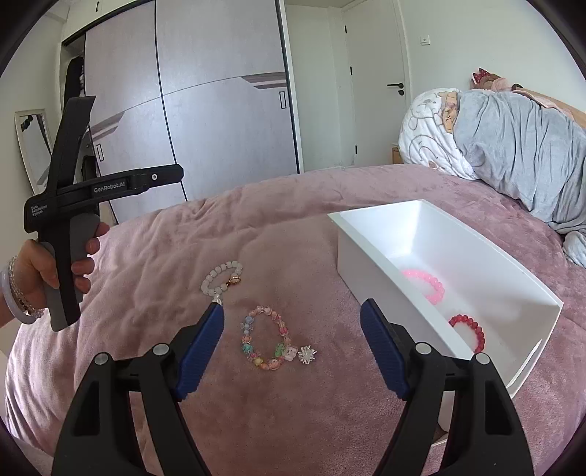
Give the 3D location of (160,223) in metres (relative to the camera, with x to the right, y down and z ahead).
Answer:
(-0.319, -0.048, 0.475)

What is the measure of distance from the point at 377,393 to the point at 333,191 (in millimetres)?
452

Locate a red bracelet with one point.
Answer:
(470, 329)

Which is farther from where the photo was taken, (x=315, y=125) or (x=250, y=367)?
(x=315, y=125)

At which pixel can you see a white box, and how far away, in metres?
(370, 271), 0.226 metres

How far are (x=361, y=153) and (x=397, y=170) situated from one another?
1.89 metres

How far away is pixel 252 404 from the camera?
17.9cm

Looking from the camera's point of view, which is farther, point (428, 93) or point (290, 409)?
point (428, 93)

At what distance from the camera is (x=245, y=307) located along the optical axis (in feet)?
0.94

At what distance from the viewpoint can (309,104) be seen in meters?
2.00

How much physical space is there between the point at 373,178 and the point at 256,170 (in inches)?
47.89

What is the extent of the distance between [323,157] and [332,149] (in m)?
0.13

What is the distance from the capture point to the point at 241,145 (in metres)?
1.50

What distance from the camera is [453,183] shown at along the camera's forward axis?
0.61m

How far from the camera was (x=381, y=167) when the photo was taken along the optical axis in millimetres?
665

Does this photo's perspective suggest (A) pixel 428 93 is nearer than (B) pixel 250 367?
No

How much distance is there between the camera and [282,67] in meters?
1.28

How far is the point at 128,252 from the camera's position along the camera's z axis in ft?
1.33

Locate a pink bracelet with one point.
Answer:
[426, 283]

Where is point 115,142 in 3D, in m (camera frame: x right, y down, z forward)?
(-1.294, -0.741, 1.137)
